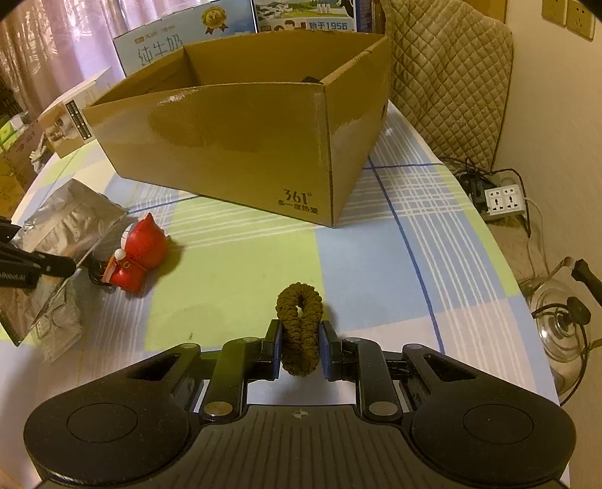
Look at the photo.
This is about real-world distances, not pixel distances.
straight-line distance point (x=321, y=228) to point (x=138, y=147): 22.4 cm.
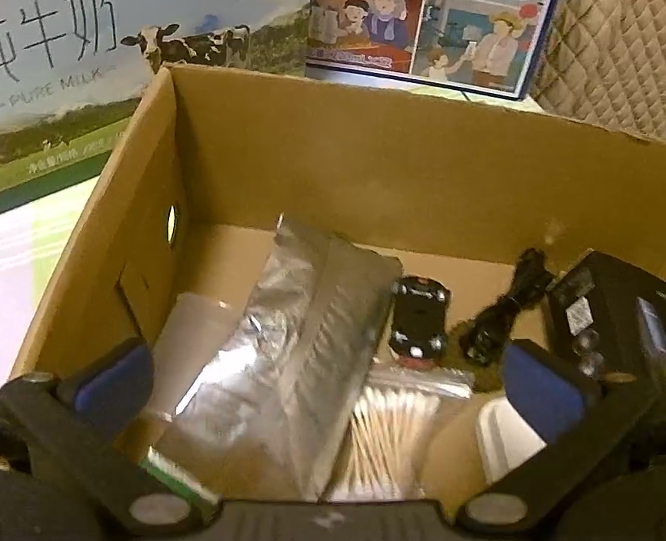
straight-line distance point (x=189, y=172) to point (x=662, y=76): 73.3 cm.
